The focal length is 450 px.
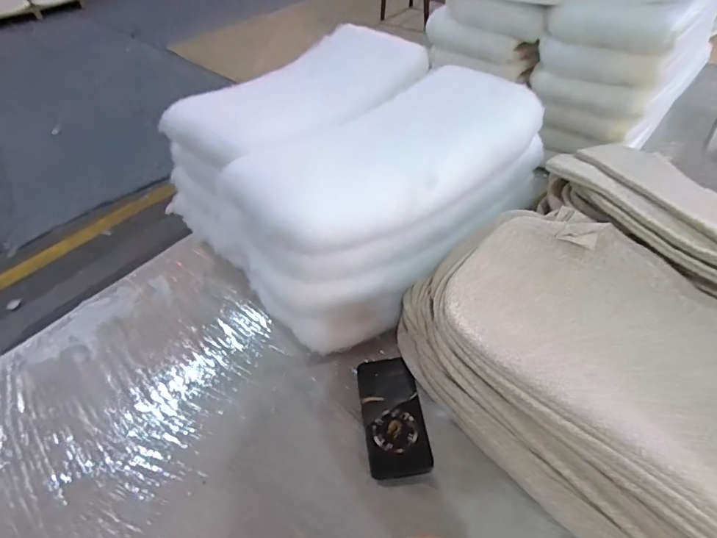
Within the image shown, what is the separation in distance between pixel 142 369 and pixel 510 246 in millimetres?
576

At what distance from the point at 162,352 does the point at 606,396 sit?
24.76 inches

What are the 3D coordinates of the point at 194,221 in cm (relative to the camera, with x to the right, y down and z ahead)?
(-29.3, -8.5, 81.2)

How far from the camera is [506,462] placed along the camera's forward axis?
519mm

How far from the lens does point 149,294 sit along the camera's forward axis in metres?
0.82

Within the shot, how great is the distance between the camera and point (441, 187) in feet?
1.86

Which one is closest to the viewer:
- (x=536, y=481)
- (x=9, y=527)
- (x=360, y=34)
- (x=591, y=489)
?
(x=591, y=489)

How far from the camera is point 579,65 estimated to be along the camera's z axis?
79.0cm

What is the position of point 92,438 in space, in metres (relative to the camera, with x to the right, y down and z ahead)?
(-0.371, 0.236, 0.635)

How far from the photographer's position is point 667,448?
394mm

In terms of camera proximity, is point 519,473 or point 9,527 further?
point 9,527

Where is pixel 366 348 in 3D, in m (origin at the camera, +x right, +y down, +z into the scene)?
(0.013, 0.120, 0.692)

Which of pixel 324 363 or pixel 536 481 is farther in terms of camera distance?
pixel 324 363

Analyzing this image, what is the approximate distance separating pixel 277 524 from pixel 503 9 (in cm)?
90.9

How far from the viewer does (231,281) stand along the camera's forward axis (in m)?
0.80

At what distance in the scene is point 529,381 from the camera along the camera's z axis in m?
0.45

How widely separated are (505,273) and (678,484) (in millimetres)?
259

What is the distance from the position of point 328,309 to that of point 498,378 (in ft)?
0.79

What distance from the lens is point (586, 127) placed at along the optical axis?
0.85m

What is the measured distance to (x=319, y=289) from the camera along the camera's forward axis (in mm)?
572

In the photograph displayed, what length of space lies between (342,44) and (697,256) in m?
0.69

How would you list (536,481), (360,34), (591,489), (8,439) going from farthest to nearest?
(360,34) > (8,439) > (536,481) > (591,489)

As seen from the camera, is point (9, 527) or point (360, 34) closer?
point (9, 527)
